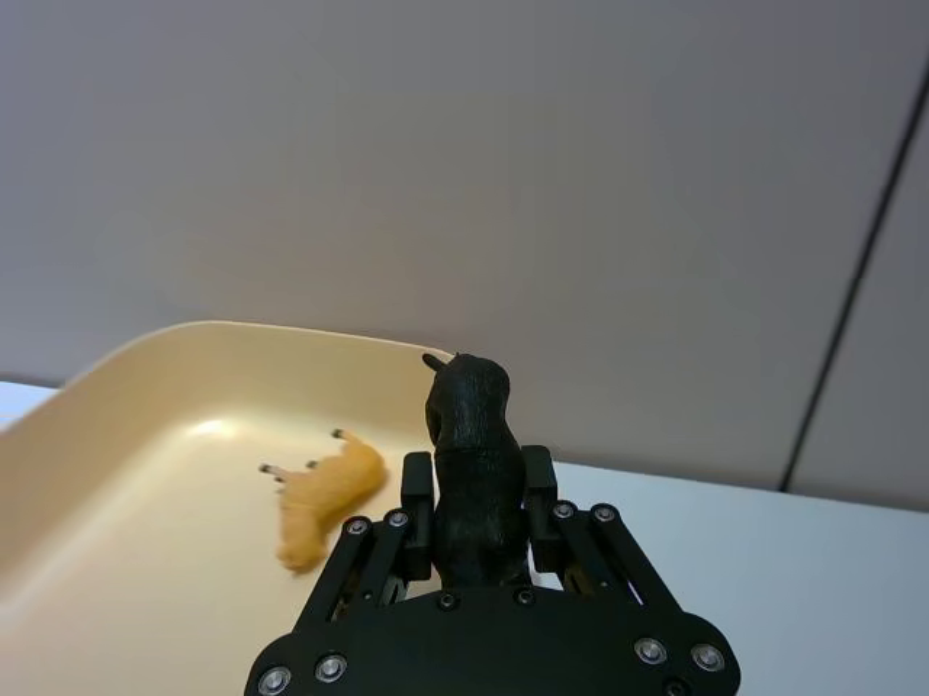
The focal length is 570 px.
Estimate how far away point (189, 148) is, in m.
0.32
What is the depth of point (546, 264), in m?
0.30
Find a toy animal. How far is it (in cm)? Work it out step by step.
Pixel: (472, 437)
Endpoints: (436, 471), (523, 466)
Apparent size = sqrt((523 - 436)^2 + (471 - 466)^2) = 87 px
True size ≈ 2.4 cm
Depth = focal length * true size / apparent size = 570 * 2.4 / 87 = 15.7 cm
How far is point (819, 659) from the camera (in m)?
0.26
